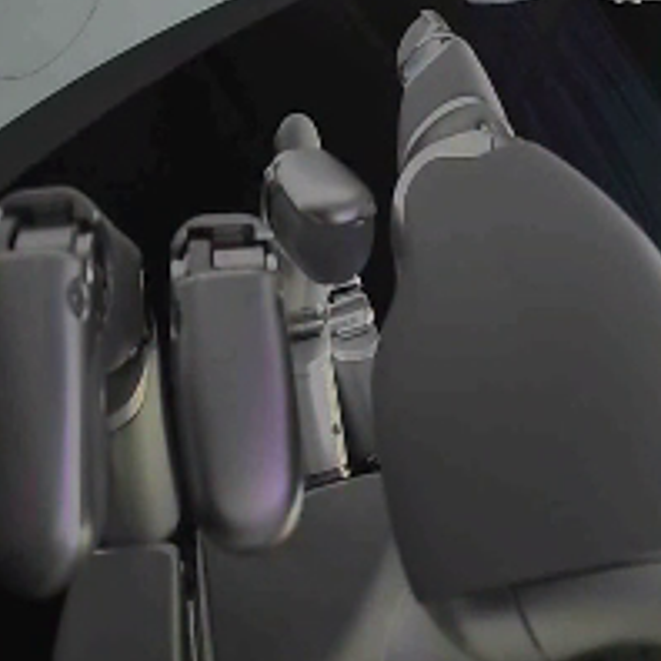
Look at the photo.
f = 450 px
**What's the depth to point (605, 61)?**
164.3cm

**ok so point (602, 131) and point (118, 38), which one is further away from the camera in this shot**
point (602, 131)

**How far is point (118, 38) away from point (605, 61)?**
216.8cm

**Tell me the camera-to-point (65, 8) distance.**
17.1cm

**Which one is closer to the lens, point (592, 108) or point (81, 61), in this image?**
point (81, 61)

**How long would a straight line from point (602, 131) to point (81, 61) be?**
177.0cm

